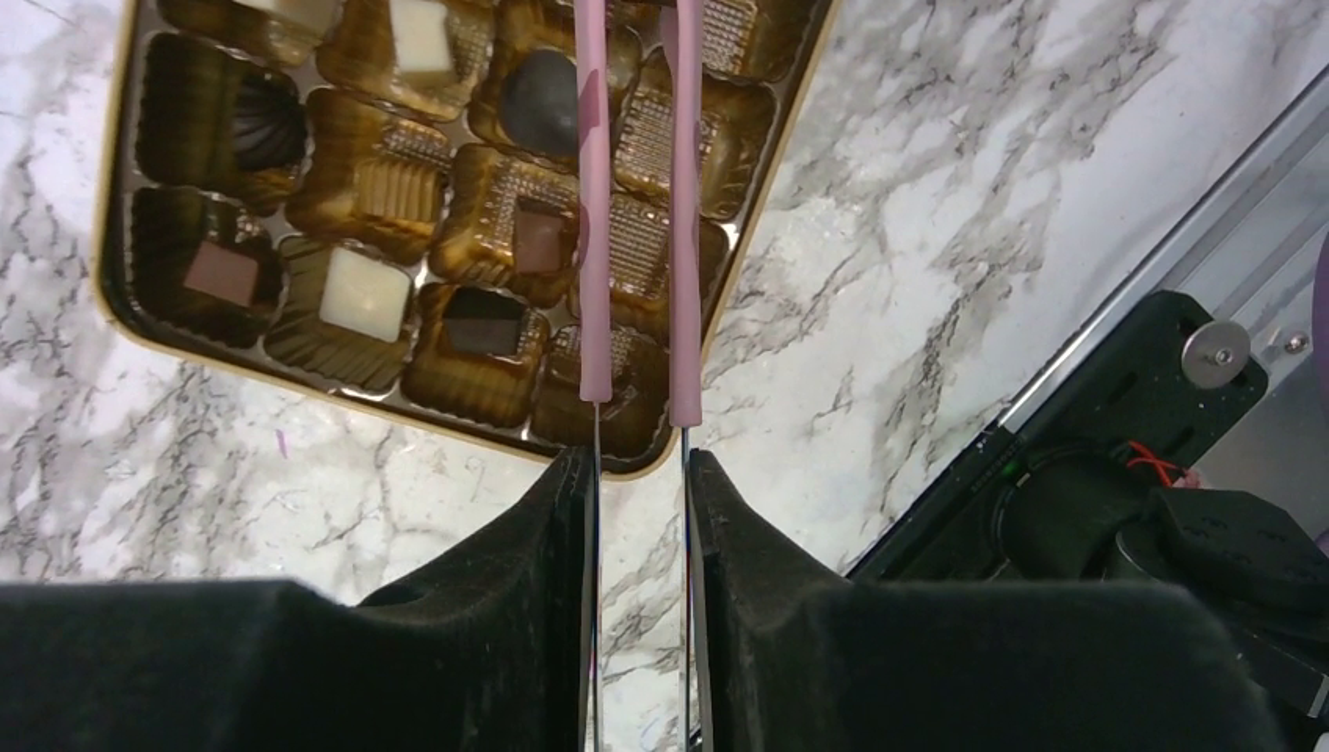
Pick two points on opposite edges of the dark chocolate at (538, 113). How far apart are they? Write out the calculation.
True size ≈ 3.1 cm
Edge pixels: (538, 50), (538, 151)
Apparent size = 151 − 50 = 101 px
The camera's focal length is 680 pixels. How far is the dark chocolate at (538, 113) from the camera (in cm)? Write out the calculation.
Depth = focal length × true size / apparent size = 680 × 3.1 / 101 = 20.9 cm
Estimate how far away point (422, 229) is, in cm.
23.0
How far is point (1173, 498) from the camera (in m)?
0.222
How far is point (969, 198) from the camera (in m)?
0.266
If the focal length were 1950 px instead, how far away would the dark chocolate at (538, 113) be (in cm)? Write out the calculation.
Depth = focal length × true size / apparent size = 1950 × 3.1 / 101 = 59.9 cm
